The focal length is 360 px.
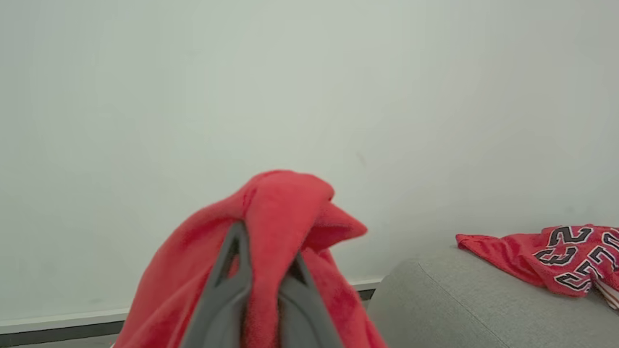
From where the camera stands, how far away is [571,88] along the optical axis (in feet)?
3.383

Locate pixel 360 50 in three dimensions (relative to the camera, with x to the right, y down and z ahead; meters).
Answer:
(0.095, -0.237, 0.724)

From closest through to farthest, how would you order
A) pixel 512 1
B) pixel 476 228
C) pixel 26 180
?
pixel 26 180 → pixel 512 1 → pixel 476 228

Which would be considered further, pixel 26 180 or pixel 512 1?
pixel 512 1

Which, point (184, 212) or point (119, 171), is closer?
point (119, 171)

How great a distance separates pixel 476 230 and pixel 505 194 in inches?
5.08

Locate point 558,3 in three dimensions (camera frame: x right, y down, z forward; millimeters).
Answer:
(548, -376, 888)

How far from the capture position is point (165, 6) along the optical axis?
54.1 centimetres

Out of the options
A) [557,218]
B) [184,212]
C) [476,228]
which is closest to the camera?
[184,212]

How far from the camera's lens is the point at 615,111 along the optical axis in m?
1.163

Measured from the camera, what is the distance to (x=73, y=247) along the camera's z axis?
610 millimetres

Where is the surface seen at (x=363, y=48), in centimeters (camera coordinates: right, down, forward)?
(10.1, -24.1, 72.4)

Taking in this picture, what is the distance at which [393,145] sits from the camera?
33.58 inches

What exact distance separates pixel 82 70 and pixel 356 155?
22.22 inches

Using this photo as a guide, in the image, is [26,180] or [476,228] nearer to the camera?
[26,180]

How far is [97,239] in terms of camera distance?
24.61 inches

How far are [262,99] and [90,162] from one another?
0.332 metres

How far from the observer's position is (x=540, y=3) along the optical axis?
866 mm

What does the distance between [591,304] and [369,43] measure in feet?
1.863

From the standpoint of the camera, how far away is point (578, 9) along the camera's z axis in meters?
0.921

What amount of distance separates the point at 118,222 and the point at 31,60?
312mm

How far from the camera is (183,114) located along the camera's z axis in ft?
2.020

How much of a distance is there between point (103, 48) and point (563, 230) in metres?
0.813
